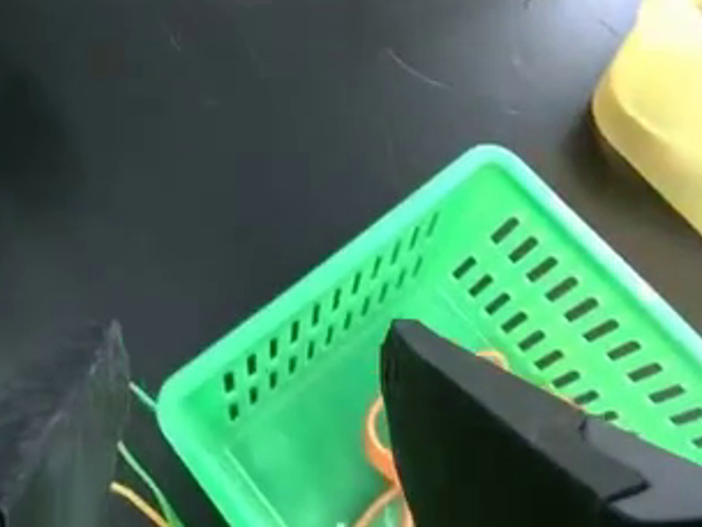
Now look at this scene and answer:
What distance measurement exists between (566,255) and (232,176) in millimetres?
106

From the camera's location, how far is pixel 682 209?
10.70 inches

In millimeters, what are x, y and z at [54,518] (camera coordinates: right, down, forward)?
(-27, 24, 66)

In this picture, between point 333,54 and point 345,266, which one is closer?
point 345,266

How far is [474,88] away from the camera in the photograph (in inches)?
10.98

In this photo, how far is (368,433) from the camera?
0.222 metres

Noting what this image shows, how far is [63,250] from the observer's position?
0.227 metres

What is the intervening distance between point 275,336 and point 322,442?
5.2 cm

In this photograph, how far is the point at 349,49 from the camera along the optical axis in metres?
0.274

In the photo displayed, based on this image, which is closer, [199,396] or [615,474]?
[615,474]

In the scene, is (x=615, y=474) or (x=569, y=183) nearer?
(x=615, y=474)

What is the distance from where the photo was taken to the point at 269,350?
186 mm

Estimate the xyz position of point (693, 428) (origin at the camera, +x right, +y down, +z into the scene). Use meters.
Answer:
(0.082, 0.040, 0.205)

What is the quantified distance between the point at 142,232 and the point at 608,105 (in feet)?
0.529

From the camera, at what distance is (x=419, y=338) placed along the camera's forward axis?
0.339ft

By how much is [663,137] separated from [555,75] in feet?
0.157

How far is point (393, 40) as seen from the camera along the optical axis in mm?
280

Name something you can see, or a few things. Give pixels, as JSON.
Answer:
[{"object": "green mesh basket", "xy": [527, 301]}]
